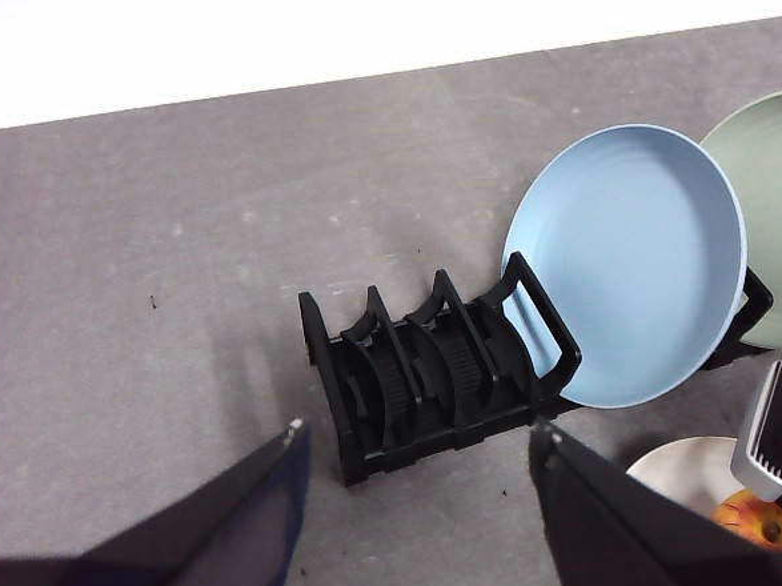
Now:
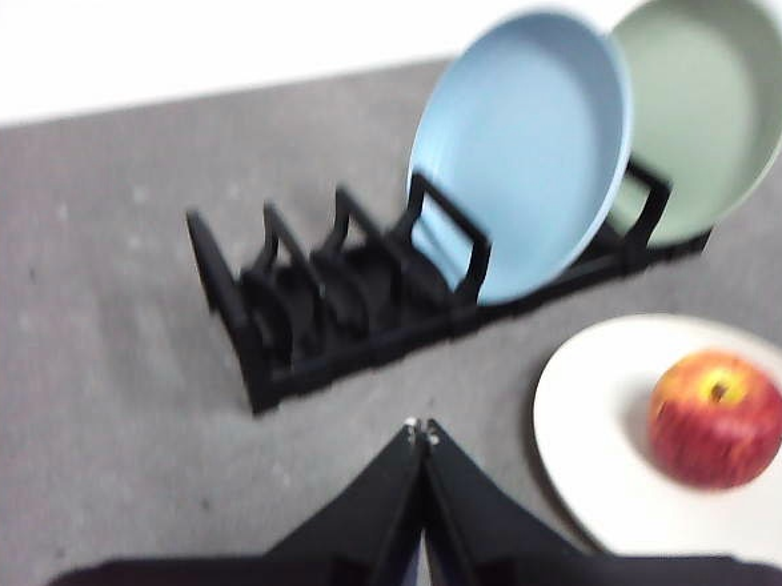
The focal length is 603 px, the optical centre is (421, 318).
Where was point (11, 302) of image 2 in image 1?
[136, 334]
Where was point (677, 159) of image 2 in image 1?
out of view
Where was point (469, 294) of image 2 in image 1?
[553, 384]
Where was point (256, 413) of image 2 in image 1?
[348, 485]
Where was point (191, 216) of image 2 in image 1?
[304, 294]
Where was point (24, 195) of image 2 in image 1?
[143, 205]
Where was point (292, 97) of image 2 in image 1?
[394, 100]
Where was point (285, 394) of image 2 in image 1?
[374, 472]
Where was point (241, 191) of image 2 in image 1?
[341, 219]
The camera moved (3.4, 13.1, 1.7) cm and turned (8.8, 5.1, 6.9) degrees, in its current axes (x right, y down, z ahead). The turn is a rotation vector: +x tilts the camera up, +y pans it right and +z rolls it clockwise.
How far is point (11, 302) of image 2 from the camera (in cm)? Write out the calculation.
Match in image 1: (136, 334)
Lens distortion: small
Without the rotation = (136, 334) rotated by (-8.8, -5.1, -6.9) degrees = (70, 471)
Shift in y = 471 - 302 = 169 px
Pixels from centre = 471 - 318 = 153 px
Depth = (focal length * move down - pixels from centre * move ahead) / shift = (603 * 13.1 - 153 * 1.7) / 169 = (7899.3 - 260.1) / 169 = 7639.2 / 169 = 45.2 cm
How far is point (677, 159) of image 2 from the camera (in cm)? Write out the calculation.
Match in image 1: out of view, so can't triangulate
Estimated depth ~ 50.3 cm
